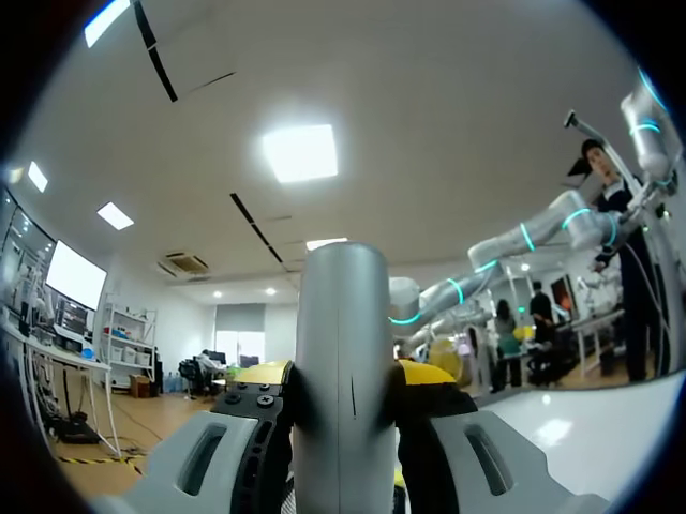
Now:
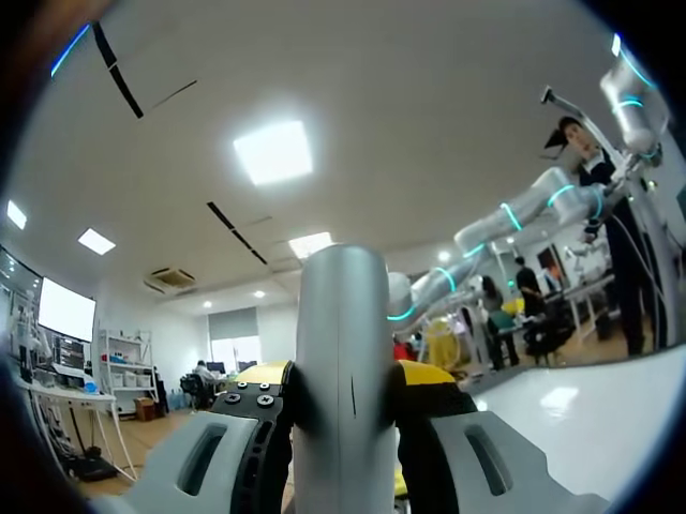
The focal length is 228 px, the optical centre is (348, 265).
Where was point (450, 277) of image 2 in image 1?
[459, 290]
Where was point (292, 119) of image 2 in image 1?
[321, 122]
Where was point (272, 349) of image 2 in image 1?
[276, 347]
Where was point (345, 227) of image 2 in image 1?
[363, 234]
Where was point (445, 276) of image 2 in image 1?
[454, 288]
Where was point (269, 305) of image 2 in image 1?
[279, 304]
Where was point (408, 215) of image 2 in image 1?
[427, 230]
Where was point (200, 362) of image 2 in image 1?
[204, 351]
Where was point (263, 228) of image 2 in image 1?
[282, 226]
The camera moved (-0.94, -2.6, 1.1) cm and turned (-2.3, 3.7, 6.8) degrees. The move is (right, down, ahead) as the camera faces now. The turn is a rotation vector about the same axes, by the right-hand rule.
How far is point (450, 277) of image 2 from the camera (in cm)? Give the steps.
Match in image 1: (459, 290)
Lens distortion: too large to triangulate
Depth ≈ 64.6 cm
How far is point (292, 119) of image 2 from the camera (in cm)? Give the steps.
Match in image 1: (321, 122)
Lens distortion: too large to triangulate
Depth ≈ 151.1 cm
